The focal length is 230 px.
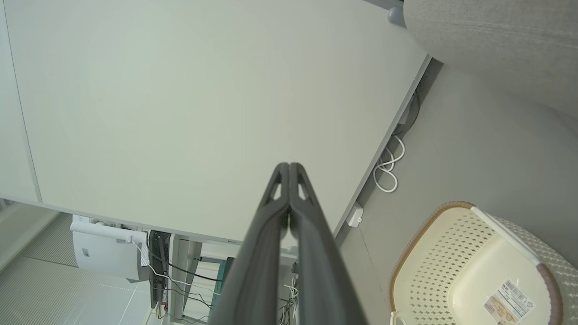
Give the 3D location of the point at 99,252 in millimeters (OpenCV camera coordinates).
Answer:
(-933, 446, 1120)

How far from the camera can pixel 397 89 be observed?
0.706 meters

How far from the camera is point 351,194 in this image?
90.8cm

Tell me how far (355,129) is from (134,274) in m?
1.326

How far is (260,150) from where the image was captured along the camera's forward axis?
2.581 feet

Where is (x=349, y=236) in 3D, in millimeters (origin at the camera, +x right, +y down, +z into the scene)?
(265, 328, 1023)

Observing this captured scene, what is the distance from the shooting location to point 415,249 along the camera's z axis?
46.7 centimetres

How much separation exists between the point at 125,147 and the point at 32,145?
12.42 inches

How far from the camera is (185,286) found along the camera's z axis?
1322 millimetres

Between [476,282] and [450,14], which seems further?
[476,282]

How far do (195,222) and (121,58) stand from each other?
0.623 meters

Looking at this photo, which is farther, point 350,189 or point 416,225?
point 350,189

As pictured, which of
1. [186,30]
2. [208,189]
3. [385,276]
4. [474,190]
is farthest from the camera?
[208,189]

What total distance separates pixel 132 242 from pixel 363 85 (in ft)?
3.989

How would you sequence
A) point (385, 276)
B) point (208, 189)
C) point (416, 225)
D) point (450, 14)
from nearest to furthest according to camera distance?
point (450, 14) < point (416, 225) < point (385, 276) < point (208, 189)

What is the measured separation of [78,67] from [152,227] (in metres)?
0.625

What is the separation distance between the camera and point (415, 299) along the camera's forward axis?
1.609ft

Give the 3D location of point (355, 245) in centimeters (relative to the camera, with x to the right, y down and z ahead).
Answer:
(27.5, 34.2, 95.7)

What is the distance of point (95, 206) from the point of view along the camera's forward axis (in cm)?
86.9

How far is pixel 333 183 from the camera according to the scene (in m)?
0.874

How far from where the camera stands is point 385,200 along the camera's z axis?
82.5 cm

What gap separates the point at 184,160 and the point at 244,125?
24.9 cm
